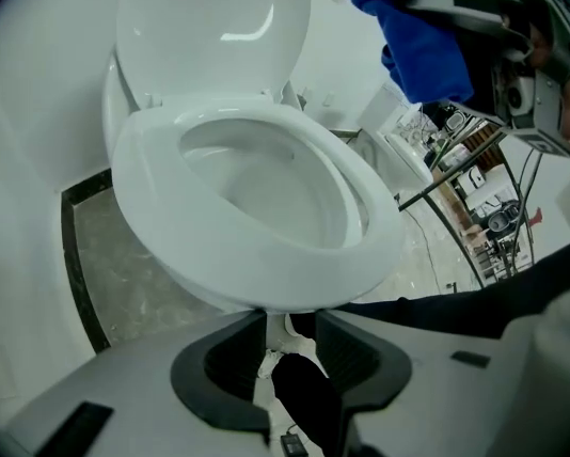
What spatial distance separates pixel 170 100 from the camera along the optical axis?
0.661 feet

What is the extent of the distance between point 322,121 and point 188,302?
136.9 centimetres

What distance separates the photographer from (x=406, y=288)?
905mm

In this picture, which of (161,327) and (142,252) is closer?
(161,327)

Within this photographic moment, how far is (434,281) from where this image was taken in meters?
1.054

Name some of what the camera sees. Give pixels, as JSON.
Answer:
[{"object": "toilet seat", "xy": [268, 263]}]

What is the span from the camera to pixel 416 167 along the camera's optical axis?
758 millimetres

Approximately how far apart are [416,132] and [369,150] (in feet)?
1.968

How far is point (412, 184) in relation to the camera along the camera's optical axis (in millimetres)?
845

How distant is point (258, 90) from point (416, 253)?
151.1cm

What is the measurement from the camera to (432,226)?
56.08 inches

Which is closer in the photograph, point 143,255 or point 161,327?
point 161,327

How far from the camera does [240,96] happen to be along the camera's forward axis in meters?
0.283

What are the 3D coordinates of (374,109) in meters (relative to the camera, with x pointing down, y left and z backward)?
(-0.734, -0.539, -0.780)

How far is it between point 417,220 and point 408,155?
0.889 metres

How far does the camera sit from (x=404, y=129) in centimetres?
105.3

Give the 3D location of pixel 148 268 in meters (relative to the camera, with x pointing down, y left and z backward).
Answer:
(0.127, 0.438, -0.424)
